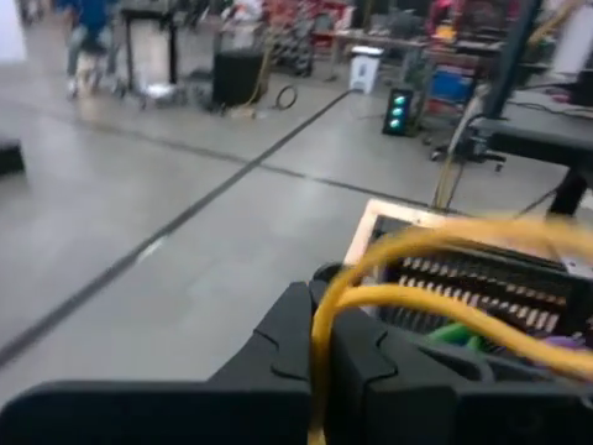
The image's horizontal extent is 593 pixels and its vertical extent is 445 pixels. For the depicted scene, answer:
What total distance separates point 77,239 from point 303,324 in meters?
2.20

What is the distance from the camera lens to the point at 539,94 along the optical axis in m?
1.19

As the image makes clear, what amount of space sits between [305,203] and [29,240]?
1.60 meters

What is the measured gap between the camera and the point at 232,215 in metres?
2.39

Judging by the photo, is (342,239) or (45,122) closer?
(342,239)

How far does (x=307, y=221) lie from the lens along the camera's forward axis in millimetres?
2441

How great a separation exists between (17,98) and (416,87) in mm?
4114

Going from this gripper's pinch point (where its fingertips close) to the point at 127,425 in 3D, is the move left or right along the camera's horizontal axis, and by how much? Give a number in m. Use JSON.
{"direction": "left", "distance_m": 0.019}

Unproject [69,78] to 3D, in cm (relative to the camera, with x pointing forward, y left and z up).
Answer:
(442.6, 260.5, 165.3)

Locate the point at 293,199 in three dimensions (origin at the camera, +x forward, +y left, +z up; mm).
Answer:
(2675, 26, 151)

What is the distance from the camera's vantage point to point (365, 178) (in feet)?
10.24

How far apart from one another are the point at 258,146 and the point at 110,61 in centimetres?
204.8

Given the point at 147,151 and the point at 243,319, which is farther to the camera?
the point at 147,151

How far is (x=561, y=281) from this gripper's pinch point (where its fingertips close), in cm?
26.5

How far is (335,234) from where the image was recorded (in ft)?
7.70

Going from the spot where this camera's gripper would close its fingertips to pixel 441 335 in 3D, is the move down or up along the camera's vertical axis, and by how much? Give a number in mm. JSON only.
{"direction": "down", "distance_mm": 56}

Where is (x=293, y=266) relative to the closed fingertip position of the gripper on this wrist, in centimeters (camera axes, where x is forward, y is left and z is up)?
(190.6, 2.3, -20.1)

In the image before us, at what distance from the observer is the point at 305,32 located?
5.58 m

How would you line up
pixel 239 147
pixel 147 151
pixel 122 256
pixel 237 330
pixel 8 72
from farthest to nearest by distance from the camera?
pixel 8 72
pixel 239 147
pixel 147 151
pixel 122 256
pixel 237 330

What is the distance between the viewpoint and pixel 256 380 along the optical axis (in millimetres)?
57

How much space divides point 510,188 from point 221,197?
2.32 meters

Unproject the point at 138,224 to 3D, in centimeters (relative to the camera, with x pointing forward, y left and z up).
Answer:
(216.5, 87.4, -1.0)

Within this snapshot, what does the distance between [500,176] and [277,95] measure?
2782 millimetres

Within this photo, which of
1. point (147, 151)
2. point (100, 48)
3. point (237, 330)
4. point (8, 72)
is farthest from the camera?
point (8, 72)

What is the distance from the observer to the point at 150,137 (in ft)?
10.99

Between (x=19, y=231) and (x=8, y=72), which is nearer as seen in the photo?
(x=19, y=231)

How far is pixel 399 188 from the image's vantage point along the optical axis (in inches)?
119.35
